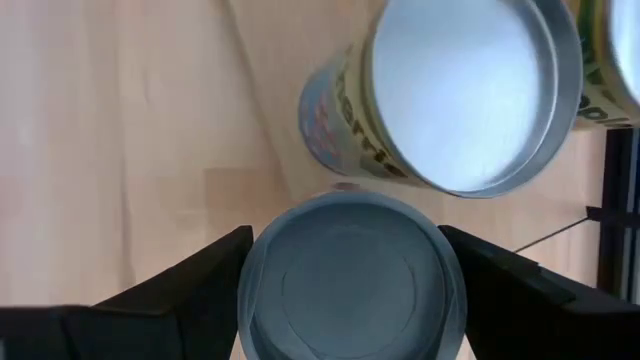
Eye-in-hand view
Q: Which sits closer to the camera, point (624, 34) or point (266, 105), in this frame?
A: point (624, 34)
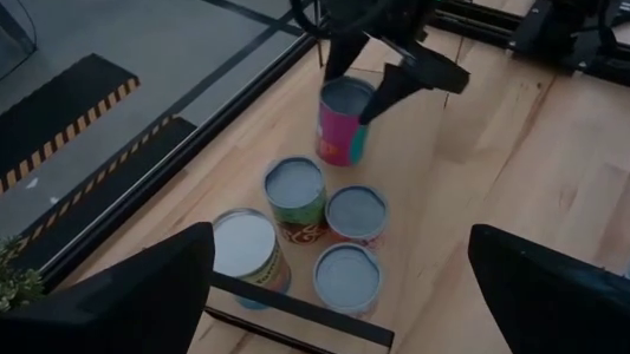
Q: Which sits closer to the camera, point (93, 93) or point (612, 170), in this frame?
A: point (612, 170)
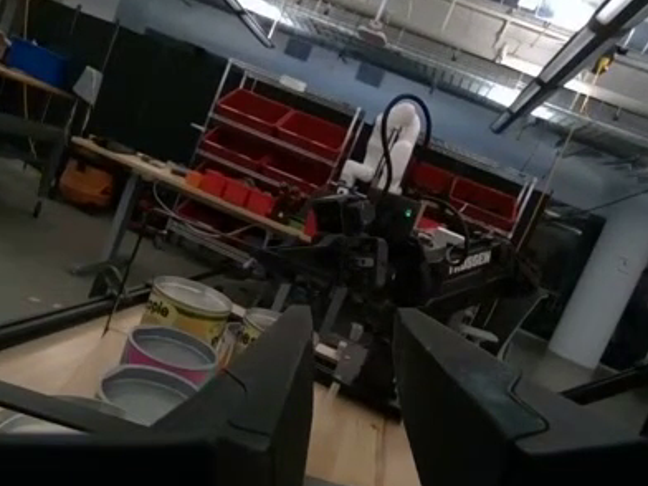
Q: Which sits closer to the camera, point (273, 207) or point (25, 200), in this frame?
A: point (273, 207)
